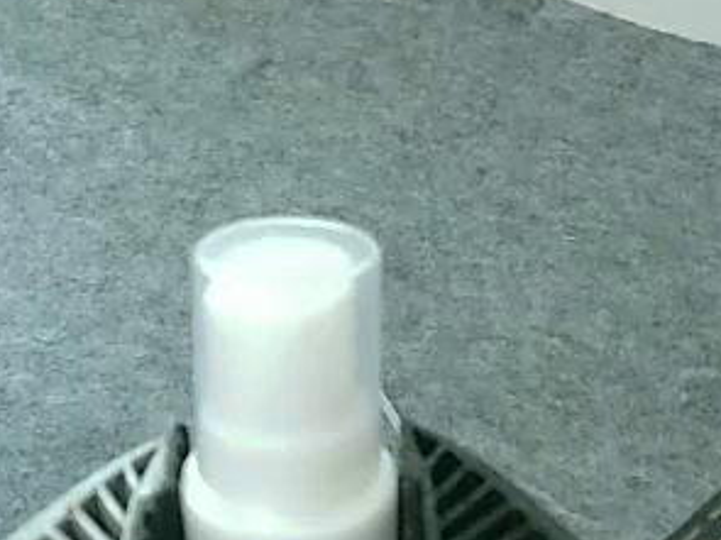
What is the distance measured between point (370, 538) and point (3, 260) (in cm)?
31.8

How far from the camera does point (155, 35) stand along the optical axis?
1.640 ft

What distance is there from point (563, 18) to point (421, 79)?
0.277ft

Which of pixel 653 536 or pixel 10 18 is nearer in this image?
pixel 653 536

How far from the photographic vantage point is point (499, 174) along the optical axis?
17.60 inches

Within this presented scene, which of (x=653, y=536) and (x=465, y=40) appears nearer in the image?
(x=653, y=536)

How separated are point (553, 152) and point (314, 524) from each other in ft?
1.19

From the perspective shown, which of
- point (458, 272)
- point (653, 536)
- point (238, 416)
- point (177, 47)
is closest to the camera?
point (238, 416)

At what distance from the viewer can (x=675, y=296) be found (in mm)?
406

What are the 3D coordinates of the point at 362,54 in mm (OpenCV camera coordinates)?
(1, -97, 498)

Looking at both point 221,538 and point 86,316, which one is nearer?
point 221,538

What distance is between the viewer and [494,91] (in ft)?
1.59

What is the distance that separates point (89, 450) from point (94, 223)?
0.340 ft

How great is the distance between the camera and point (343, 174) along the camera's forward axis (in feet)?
1.45

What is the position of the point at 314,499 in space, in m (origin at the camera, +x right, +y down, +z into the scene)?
(-0.005, 0.024, 0.114)

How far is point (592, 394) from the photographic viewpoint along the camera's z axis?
0.38 meters

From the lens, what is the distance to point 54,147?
17.60 inches

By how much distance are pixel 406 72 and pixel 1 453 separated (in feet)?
0.80

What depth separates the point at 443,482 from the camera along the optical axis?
4.85 inches

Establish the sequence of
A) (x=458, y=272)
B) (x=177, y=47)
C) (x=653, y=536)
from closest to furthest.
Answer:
1. (x=653, y=536)
2. (x=458, y=272)
3. (x=177, y=47)

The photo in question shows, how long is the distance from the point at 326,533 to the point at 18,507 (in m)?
0.25

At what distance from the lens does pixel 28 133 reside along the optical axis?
1.483ft

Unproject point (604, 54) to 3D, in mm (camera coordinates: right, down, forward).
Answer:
(111, -98, 504)
